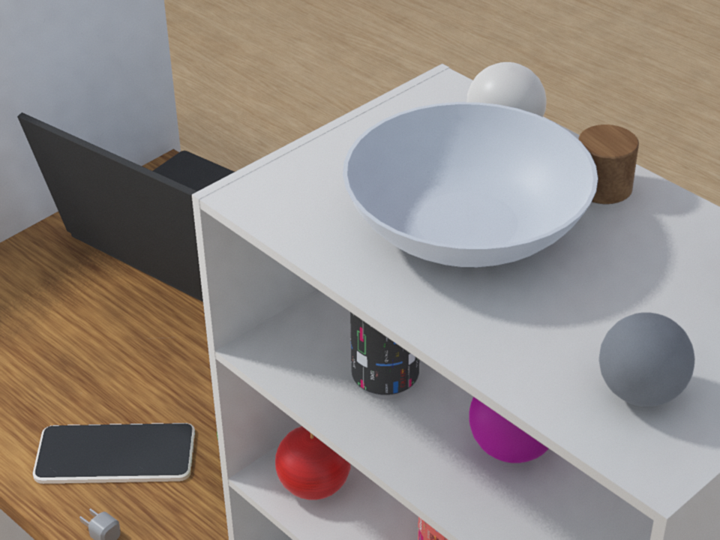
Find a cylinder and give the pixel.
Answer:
(612, 160)

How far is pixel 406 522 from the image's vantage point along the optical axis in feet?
3.822

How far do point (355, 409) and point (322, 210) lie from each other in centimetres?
16.1

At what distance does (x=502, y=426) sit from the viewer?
0.972 m

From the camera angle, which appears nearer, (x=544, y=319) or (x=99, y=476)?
(x=544, y=319)

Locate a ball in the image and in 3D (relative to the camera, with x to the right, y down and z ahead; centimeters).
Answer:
[646,359], at (16.7, 5.2, 80.7)

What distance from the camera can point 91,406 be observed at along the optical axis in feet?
4.925

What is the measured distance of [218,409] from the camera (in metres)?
1.153

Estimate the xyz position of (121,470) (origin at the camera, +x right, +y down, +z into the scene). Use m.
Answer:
(-0.244, 0.205, 1.417)

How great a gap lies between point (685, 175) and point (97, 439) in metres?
1.991

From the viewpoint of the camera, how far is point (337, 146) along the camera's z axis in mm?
1065

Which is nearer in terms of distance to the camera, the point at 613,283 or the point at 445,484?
the point at 613,283

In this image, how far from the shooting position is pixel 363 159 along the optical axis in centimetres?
98.7

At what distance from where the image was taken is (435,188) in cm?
101.3

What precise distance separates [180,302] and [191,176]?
0.784 ft

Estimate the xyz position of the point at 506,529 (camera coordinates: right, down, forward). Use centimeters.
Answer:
(10.2, 18.1, 96.5)

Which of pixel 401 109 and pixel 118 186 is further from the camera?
pixel 118 186

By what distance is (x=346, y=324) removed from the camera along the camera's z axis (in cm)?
113.3

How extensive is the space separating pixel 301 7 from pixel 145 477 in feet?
8.228
